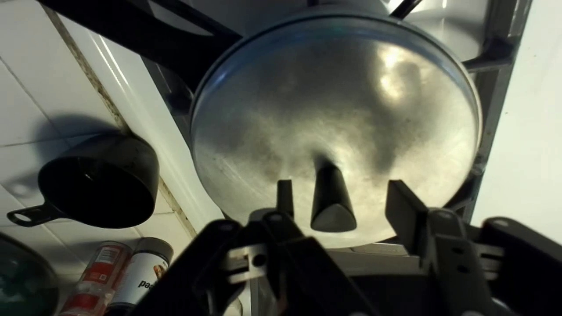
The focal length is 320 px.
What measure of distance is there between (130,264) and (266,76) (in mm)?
317

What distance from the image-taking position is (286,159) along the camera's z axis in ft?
0.565

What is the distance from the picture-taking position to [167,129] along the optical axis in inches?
11.30

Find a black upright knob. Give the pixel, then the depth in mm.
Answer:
(333, 198), 152 mm

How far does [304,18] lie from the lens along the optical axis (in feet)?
0.451

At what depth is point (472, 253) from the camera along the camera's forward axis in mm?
95

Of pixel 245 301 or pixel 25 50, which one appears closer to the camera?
pixel 25 50

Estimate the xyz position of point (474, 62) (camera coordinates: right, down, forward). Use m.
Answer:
(0.124, -0.064, 0.209)

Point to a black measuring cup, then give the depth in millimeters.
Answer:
(100, 175), 314 millimeters

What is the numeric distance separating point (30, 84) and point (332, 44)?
0.255 m

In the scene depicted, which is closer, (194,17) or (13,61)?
(194,17)

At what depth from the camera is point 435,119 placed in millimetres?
152

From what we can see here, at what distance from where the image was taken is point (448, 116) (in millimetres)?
151

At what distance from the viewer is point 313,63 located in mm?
139

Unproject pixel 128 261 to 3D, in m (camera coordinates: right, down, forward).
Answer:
(-0.189, 0.124, 0.395)

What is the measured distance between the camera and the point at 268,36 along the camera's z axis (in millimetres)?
140

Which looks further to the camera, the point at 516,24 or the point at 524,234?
the point at 516,24

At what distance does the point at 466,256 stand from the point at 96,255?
410mm

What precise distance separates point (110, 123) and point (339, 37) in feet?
0.749
